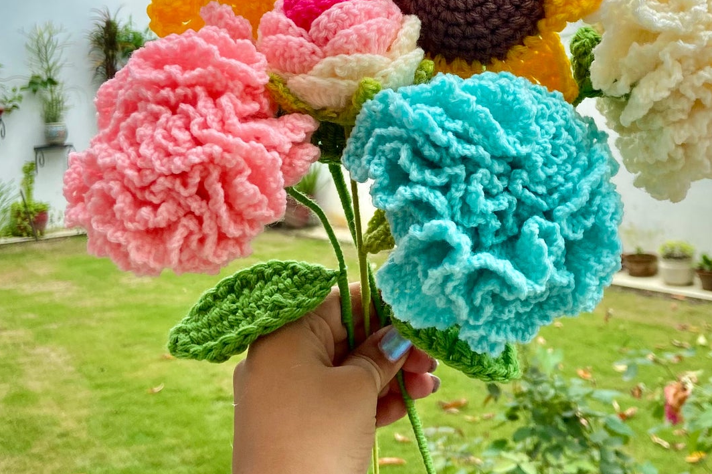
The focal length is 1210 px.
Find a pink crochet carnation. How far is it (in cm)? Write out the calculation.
Pixel: (187, 154)
Opposite edges: (122, 267), (249, 24)
Span in pixels = √((249 − 122)² + (267 − 24)²) = 274 px
Physical span ≈ 11.1 cm
Depth = focal length × physical span / span in pixels = 1210 × 11.1 / 274 = 49.0 cm
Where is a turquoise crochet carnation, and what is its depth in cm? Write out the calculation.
Pixel: (489, 206)
Opposite edges: (405, 88), (564, 314)
Span in pixels = √((564 − 405)² + (314 − 88)²) = 276 px
Physical span ≈ 11.2 cm
Depth = focal length × physical span / span in pixels = 1210 × 11.2 / 276 = 49.1 cm
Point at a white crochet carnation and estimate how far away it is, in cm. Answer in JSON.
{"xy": [681, 62], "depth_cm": 51.7}
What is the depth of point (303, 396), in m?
0.565
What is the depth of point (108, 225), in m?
0.484
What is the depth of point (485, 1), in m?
0.536
